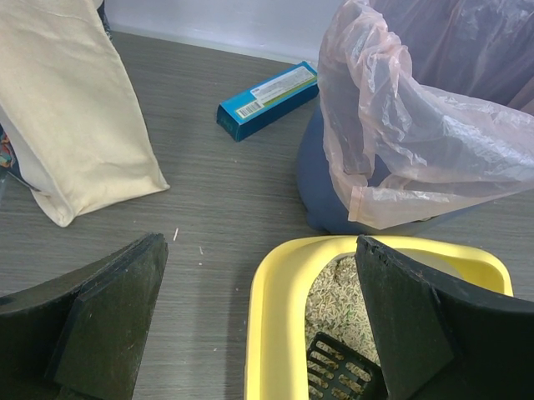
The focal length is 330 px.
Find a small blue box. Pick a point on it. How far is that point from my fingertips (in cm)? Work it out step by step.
Where the fingertips would meet: pixel (260, 241), depth ≈ 14.9 cm
Small blue box: pixel (256, 107), depth ≈ 48.7 cm
Forward = object depth − fingertip depth = 48.7 − 14.9 = 33.8 cm
Right of the fingertips ≈ -1.3 cm
Down from the fingertips ≈ -15.8 cm
Straight-line distance = √(forward² + right² + down²) = √(33.8² + (-1.3)² + (-15.8)²) = 37.3 cm
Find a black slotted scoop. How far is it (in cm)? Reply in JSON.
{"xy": [342, 374], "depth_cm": 36.6}
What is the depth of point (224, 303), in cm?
39.5
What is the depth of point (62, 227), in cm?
39.0
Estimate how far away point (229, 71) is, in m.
0.559
